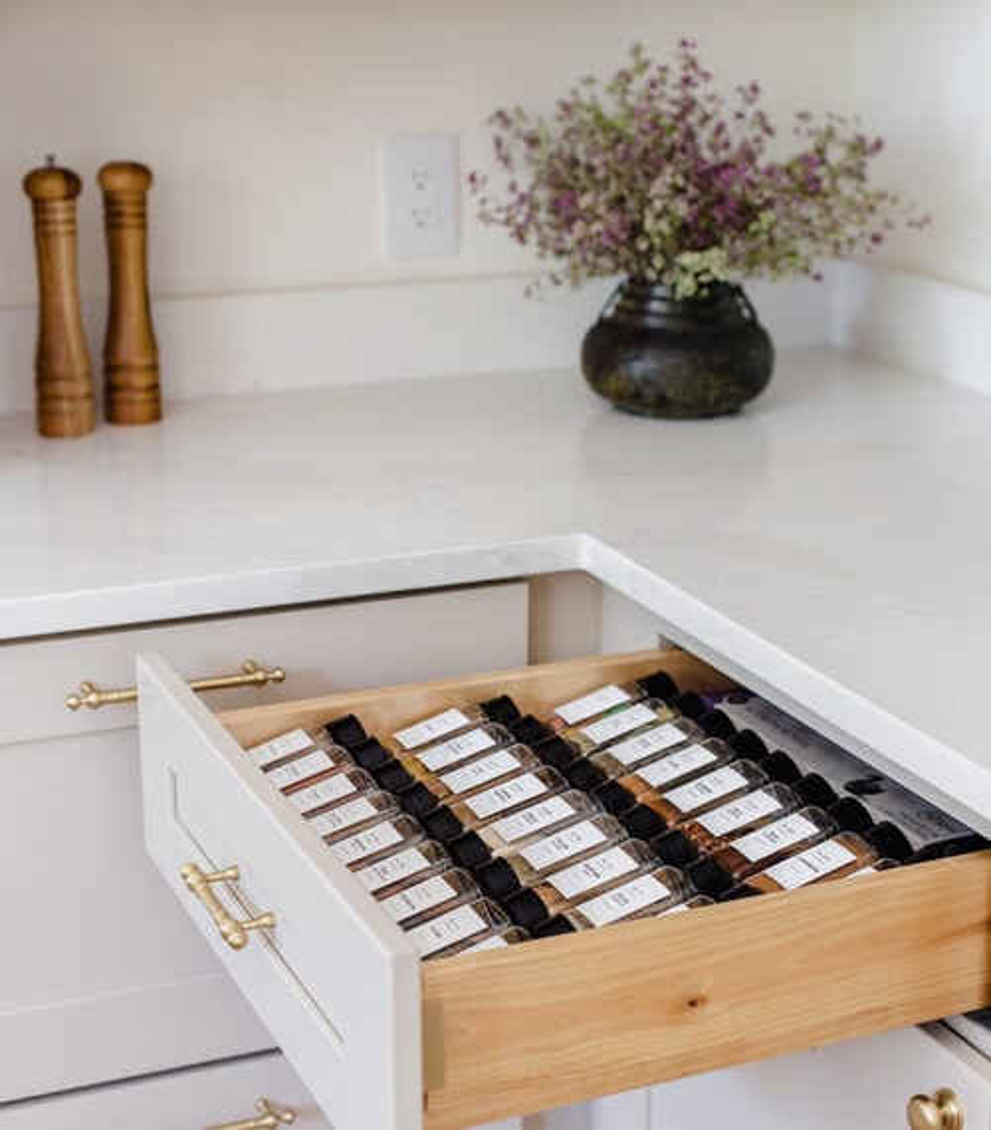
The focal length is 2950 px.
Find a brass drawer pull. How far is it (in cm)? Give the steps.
Pixel: (195, 684)
Opposite edges: (66, 700), (284, 673)
Apparent size = sqrt((284 - 66)^2 + (700 - 673)^2) = 220 px
Physical size ≈ 16.3 cm
Distance = focal length * physical size / apparent size = 2950 * 16.3 / 220 = 218.6 cm
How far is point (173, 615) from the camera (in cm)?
218.2
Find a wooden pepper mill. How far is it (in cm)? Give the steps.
Pixel: (60, 308)
Opposite edges: (50, 157), (66, 435)
Apparent size = sqrt((66 - 50)^2 + (435 - 157)^2) = 278 px
Physical size ≈ 23.9 cm
Distance = focal length * physical size / apparent size = 2950 * 23.9 / 278 = 253.6 cm
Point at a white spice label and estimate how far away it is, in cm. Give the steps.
Pixel: (811, 865)
Opposite edges: (771, 877), (851, 851)
Apparent size = sqrt((851 - 771)^2 + (877 - 851)^2) = 84 px
Physical size ≈ 5.5 cm
Distance = focal length * physical size / apparent size = 2950 * 5.5 / 84 = 193.2 cm
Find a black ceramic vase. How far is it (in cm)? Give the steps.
Pixel: (676, 351)
Opposite edges: (581, 349), (773, 353)
Apparent size = sqrt((773 - 581)^2 + (353 - 349)^2) = 192 px
Physical size ≈ 16.9 cm
Distance = focal length * physical size / apparent size = 2950 * 16.9 / 192 = 259.7 cm
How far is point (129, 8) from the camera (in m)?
2.62
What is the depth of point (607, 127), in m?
2.58
